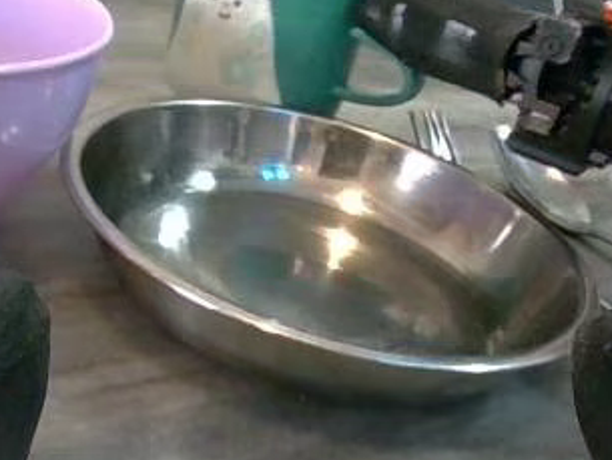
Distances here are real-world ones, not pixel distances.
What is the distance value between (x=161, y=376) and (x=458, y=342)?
3.81 inches

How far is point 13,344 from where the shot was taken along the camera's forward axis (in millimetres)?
85

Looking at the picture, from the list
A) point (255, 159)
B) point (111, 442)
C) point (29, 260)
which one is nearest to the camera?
point (111, 442)

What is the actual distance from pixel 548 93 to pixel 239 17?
0.384ft

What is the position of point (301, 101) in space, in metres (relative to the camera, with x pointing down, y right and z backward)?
(-0.052, -0.002, -0.336)

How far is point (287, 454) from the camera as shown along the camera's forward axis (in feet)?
0.623

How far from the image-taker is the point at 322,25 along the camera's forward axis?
1.056ft

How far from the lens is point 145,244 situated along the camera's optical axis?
0.240 m

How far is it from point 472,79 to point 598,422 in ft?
0.702

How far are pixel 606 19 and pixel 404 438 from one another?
0.498ft

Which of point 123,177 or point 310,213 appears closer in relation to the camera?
point 123,177

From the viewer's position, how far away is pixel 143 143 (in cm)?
26.3

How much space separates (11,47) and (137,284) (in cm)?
10.7

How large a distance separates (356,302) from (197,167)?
0.240 feet

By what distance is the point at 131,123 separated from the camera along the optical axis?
0.847ft

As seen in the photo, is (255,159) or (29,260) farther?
(255,159)

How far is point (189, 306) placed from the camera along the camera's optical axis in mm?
192

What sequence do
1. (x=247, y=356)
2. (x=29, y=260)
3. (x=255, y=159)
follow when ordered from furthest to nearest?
(x=255, y=159) → (x=29, y=260) → (x=247, y=356)

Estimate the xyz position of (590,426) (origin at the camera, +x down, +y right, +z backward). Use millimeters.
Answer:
(24, 34, -99)

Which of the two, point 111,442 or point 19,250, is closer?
point 111,442

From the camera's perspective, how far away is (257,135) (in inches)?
11.89

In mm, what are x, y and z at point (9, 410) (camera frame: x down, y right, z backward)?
(19, -31, -83)

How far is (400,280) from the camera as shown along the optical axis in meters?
0.274
